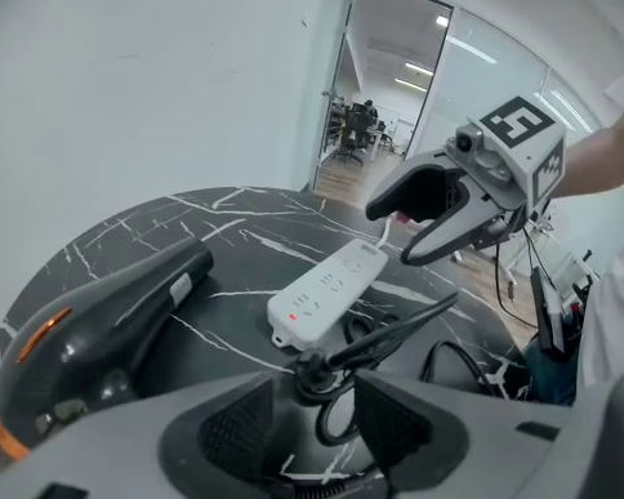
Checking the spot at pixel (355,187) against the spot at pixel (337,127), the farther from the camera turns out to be the spot at pixel (337,127).
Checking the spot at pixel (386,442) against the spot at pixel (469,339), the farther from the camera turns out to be the spot at pixel (469,339).
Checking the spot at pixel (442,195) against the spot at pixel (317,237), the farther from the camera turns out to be the spot at pixel (317,237).
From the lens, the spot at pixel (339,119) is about 3576 millimetres away.
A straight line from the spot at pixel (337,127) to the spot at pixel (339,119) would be 160 millimetres long.
